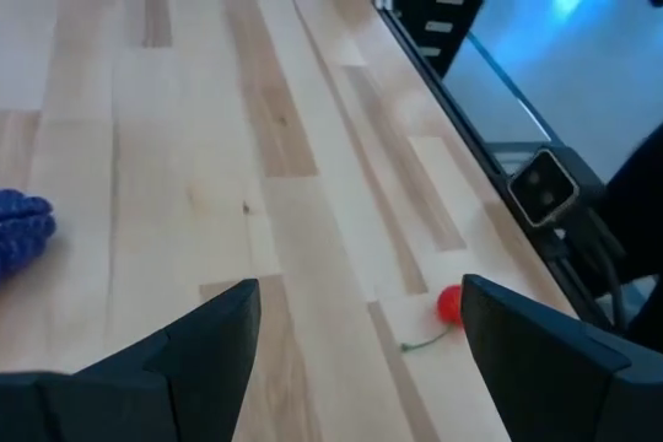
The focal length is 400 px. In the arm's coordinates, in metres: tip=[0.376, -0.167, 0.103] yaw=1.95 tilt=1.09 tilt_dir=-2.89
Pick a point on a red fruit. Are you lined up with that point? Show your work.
Red fruit: pixel (447, 306)
Where the gripper would land if lowered straight down: (292, 410)
Offset right in the image ≈ 0.084 m
Offset up in the image ≈ 0.056 m
Image right, in the arm's axes = (cos(yaw), sin(yaw)) = (cos(1.95), sin(1.95)) = (-0.370, 0.929)
Image up, in the arm's axes = (-sin(yaw), cos(yaw)) = (-0.929, -0.370)
Move = offset right × image right + offset up × image up = 0.084 × (-0.370, 0.929) + 0.056 × (-0.929, -0.370) = (-0.083, 0.057) m
Target = tip + move = (0.376, -0.167) + (-0.083, 0.057) = (0.293, -0.110) m
Distance to move = √((-0.083)² + 0.057²) = 0.101 m
Lined up (within 0.02 m)? 0.101 ≥ 0.02, so no
